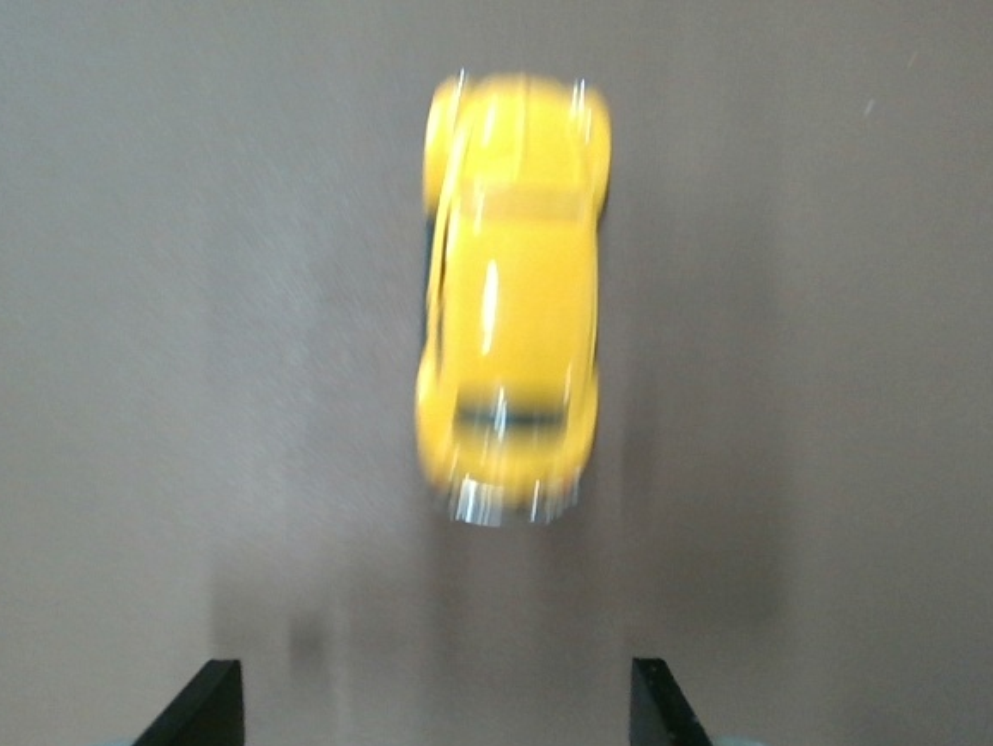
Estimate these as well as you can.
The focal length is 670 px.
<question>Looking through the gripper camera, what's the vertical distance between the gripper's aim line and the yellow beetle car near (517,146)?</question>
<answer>0.124 m up</answer>
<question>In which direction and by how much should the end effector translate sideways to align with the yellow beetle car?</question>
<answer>0.019 m to the right</answer>
